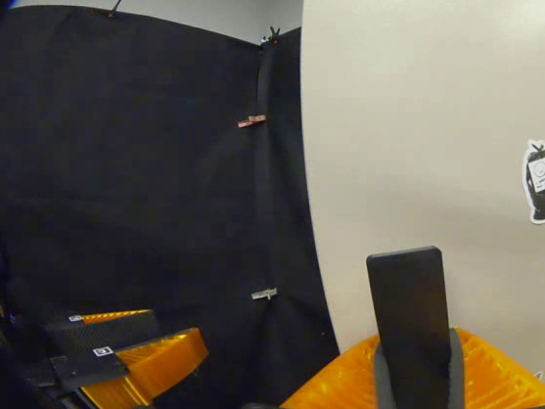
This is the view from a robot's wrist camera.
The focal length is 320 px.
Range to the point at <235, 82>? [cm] 107.7 centimeters
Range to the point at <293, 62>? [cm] 100.5 centimeters
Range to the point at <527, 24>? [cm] 9.6 centimeters
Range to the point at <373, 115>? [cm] 13.9 centimeters
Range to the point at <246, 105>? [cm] 110.2 centimeters
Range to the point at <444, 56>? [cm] 11.9 centimeters
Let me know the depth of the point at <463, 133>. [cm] 11.8 centimeters
